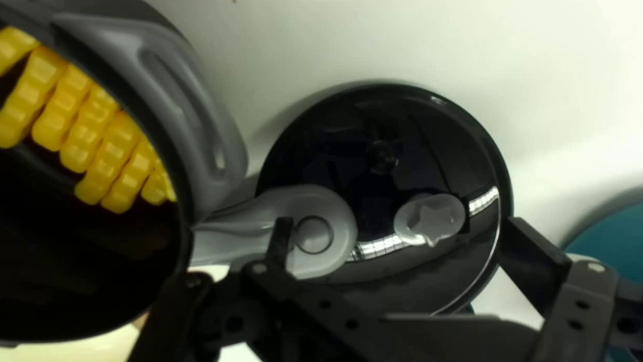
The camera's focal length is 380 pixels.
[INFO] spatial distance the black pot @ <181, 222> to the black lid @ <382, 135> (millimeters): 102
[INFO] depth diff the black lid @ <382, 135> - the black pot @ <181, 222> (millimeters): 68
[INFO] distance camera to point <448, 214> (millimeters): 182
